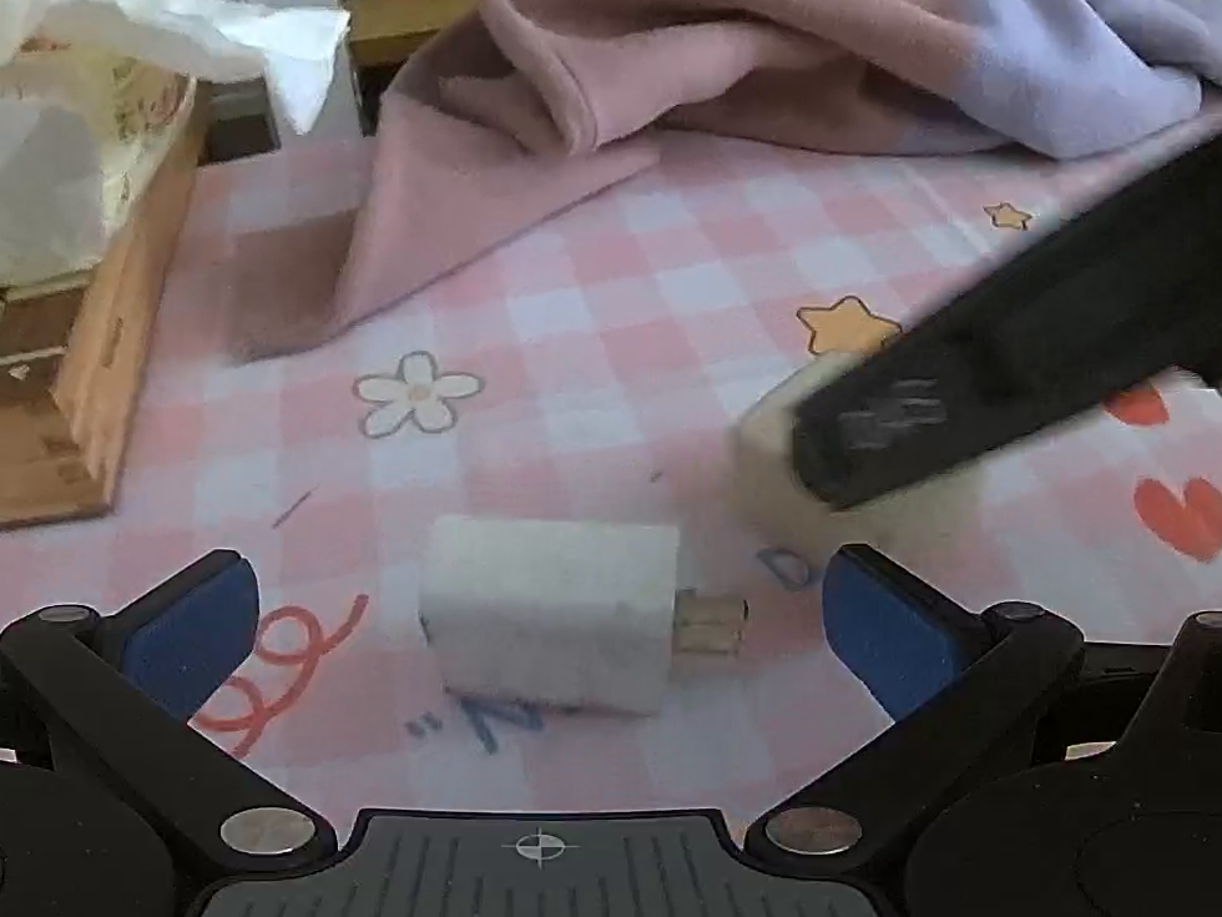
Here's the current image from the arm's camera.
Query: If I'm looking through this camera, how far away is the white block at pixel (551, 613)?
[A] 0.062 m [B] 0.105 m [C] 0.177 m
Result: C
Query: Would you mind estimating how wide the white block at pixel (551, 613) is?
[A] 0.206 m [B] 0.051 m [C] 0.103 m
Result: B
